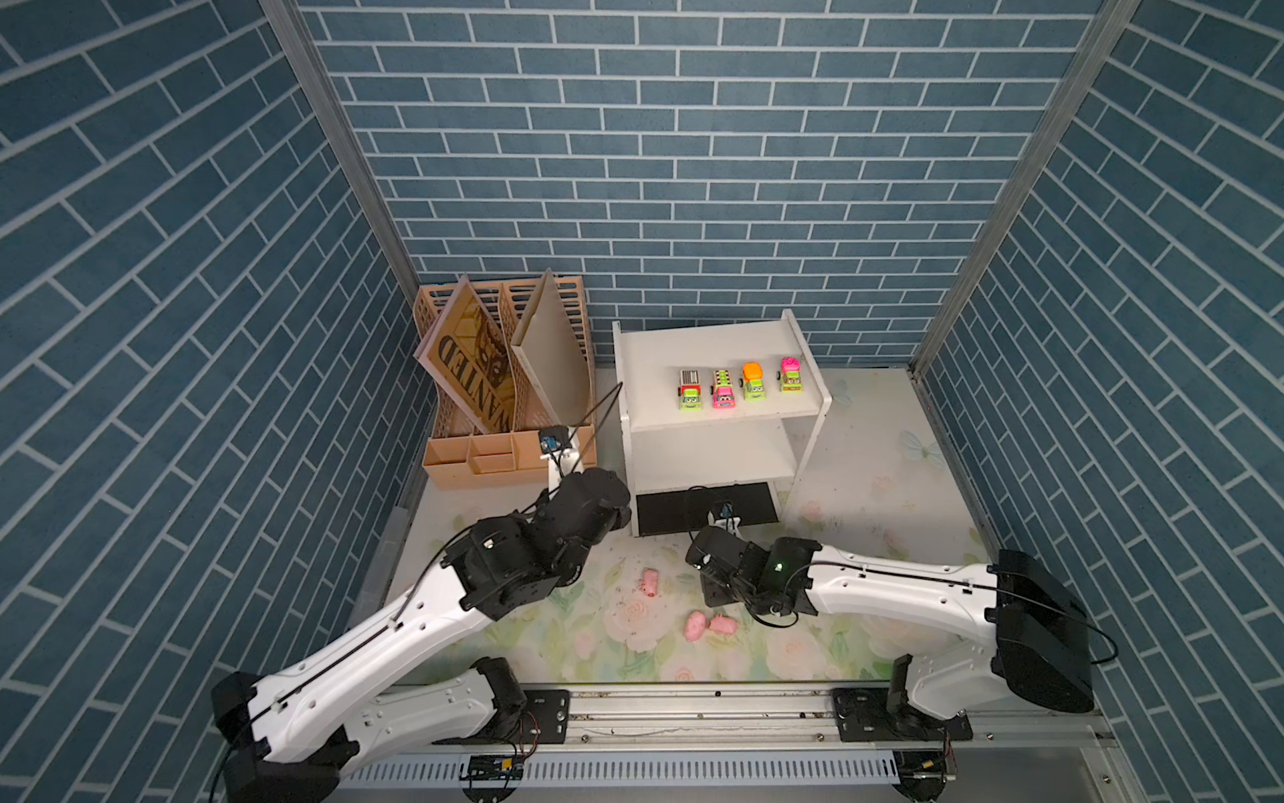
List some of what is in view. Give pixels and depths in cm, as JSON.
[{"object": "green striped toy car", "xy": [724, 397], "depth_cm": 68.4}, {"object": "pink green toy car", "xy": [789, 373], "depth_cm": 70.7}, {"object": "orange green toy car", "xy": [751, 381], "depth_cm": 69.7}, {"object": "wanted poster book", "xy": [466, 347], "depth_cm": 94.5}, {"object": "beige board book", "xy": [546, 341], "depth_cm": 97.8}, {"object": "aluminium base rail", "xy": [550, 719], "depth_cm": 74.6}]
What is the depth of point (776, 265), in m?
1.049
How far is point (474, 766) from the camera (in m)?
0.724
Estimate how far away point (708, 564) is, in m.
0.623
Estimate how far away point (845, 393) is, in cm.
118.6
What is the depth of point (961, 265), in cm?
105.8
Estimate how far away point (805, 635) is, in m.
0.837
